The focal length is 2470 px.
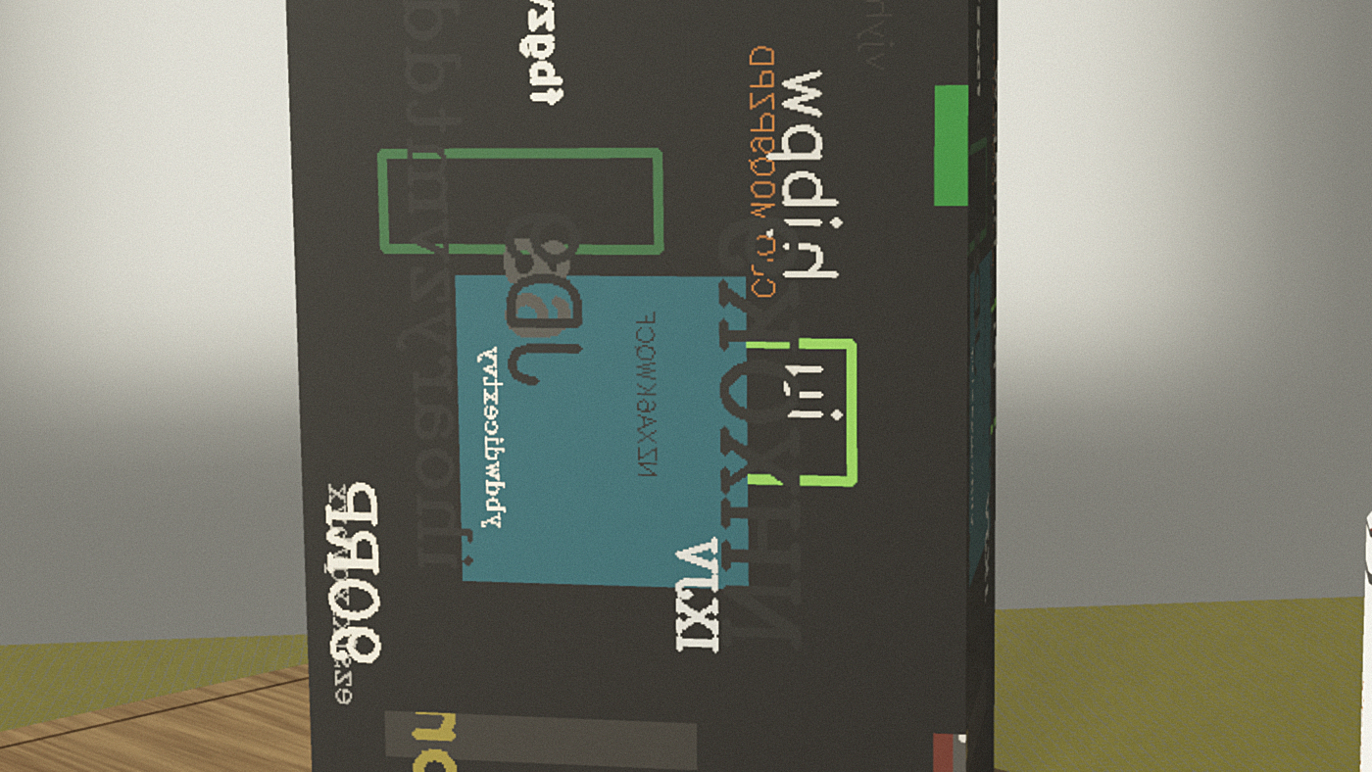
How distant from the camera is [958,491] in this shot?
0.368 m

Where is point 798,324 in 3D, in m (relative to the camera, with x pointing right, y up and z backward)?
(0.017, 0.009, -0.369)

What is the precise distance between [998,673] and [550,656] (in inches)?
170.24

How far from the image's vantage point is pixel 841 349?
1.208 feet

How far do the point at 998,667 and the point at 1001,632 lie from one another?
0.283 metres

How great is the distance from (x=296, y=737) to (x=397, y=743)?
0.385 ft

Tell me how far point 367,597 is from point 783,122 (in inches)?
3.90

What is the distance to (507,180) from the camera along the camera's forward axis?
37.4cm

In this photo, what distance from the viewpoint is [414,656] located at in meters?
0.388

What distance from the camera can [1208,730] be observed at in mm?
4240

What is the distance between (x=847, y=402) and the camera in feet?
1.211

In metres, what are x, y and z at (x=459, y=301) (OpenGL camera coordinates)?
(-0.035, 0.013, -0.378)

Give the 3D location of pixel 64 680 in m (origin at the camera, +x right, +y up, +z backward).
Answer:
(-1.174, -0.556, -4.669)

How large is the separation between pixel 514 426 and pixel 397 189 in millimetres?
40

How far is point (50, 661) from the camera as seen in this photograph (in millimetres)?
4812

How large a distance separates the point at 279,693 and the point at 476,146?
20.0cm

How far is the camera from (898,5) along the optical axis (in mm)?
359

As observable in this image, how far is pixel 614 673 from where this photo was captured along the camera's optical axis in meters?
0.382
